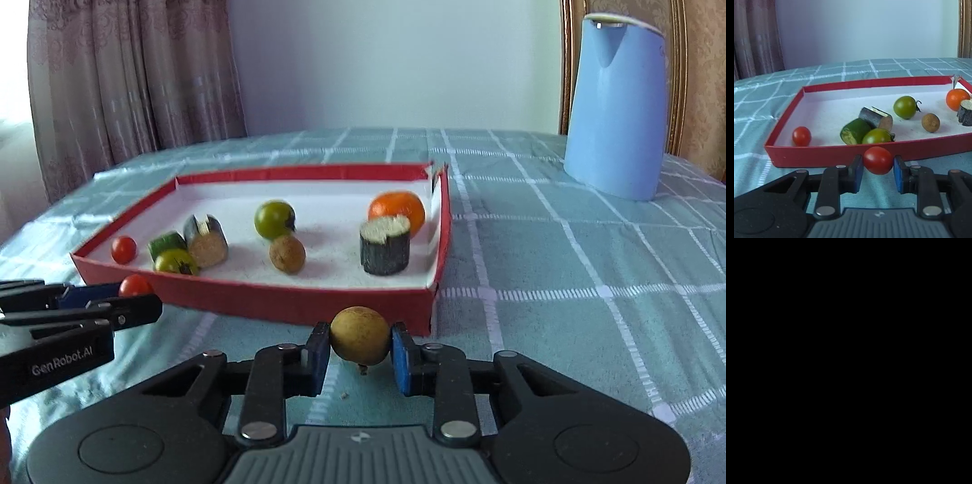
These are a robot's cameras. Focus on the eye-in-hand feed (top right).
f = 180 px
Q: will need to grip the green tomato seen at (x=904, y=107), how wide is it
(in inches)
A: 1.4 inches
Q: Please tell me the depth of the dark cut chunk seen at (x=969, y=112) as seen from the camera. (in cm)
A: 24.4 centimetres
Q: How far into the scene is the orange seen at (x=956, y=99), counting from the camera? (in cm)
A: 28.2 centimetres
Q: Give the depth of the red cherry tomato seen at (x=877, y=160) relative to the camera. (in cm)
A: 13.2 centimetres
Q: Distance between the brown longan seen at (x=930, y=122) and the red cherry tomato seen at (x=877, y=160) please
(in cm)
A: 12.8 centimetres
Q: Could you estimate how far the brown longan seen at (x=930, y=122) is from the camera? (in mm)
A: 237 millimetres
